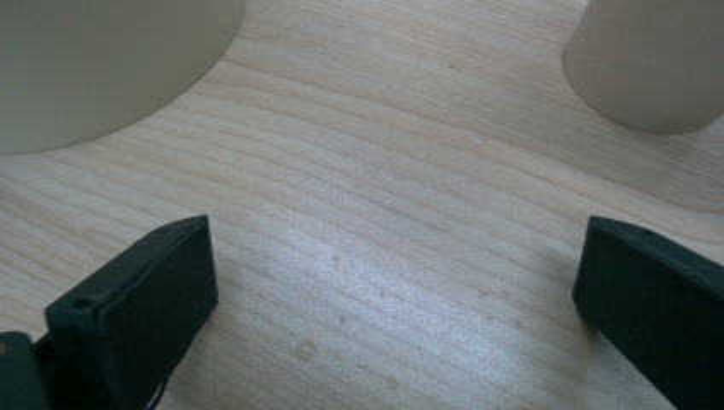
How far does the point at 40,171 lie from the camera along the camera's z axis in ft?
0.374

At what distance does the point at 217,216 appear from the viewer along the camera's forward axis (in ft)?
0.352

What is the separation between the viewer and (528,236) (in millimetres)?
104

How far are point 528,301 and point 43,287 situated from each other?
128 mm

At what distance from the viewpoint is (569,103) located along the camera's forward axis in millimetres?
125

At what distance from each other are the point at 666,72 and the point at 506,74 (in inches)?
1.77

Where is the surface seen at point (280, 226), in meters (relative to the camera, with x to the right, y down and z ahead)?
(-0.023, 0.006, 0.106)

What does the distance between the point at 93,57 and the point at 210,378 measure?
9.2cm

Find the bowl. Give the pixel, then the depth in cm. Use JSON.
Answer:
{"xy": [103, 69], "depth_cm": 10.5}

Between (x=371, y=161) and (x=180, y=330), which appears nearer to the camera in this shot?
(x=180, y=330)

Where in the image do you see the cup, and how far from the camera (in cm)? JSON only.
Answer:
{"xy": [649, 69], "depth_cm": 10.3}

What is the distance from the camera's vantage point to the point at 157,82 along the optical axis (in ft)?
0.390

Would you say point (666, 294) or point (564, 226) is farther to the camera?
point (564, 226)

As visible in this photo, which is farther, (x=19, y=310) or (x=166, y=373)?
(x=19, y=310)

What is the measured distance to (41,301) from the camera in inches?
3.81

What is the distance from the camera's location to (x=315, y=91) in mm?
128

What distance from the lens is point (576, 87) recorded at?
0.126 m

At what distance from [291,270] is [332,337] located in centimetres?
2.1

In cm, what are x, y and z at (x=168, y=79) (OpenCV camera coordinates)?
(-6.3, -4.1, 12.1)
